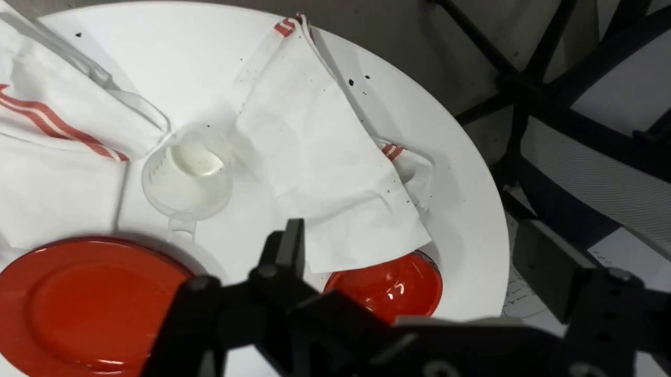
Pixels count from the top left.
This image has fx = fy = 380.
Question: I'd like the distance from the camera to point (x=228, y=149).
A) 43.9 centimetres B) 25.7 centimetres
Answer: A

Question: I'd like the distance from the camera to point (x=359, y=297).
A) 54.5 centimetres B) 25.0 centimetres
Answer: A

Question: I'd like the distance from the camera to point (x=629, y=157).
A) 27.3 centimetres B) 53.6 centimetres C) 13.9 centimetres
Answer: B

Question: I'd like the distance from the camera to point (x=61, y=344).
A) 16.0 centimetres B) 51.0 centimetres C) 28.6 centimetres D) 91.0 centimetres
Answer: B

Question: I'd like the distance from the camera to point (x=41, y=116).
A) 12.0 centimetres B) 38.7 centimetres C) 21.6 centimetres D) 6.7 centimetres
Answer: B

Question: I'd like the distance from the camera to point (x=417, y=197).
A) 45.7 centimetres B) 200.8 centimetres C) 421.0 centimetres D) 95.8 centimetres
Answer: A

